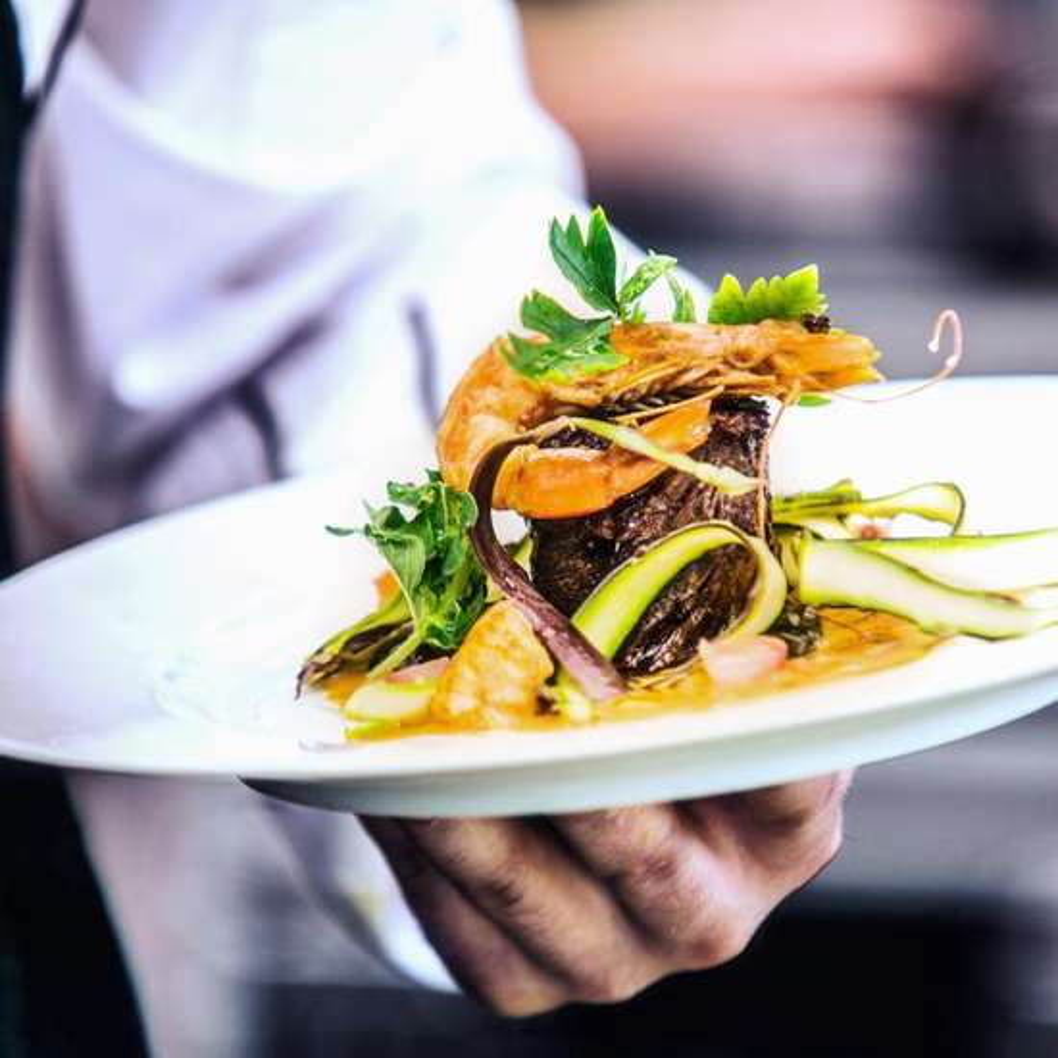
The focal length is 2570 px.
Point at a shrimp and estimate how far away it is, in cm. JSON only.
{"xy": [629, 385], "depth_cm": 48.1}
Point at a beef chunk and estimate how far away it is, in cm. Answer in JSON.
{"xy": [651, 522], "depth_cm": 49.9}
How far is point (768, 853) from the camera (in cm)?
50.5
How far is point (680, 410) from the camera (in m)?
0.483
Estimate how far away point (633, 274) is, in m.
0.476
